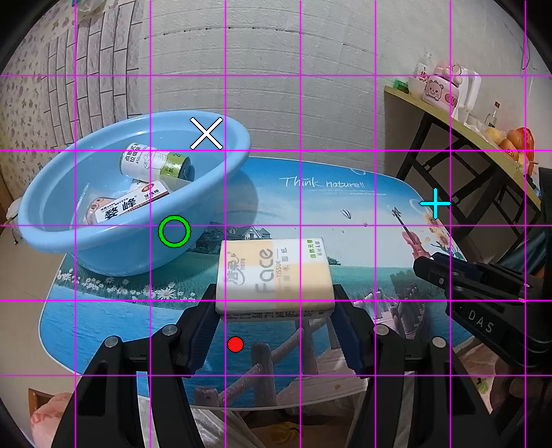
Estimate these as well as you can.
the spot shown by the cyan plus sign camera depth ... 1015 millimeters.
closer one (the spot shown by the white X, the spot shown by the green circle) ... The spot shown by the green circle.
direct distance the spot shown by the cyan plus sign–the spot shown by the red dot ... 1350 millimeters.
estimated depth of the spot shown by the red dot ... 145 millimeters.
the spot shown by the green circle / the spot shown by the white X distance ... 161 millimeters.
